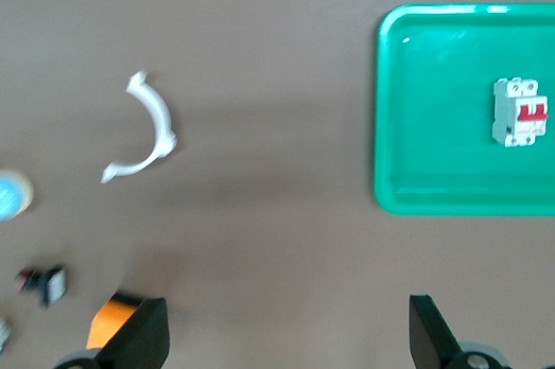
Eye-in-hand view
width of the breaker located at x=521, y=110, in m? About 0.062 m.
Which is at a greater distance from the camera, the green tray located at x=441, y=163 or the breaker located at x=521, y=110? The green tray.
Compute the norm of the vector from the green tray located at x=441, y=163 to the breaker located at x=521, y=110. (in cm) About 12.5 cm.
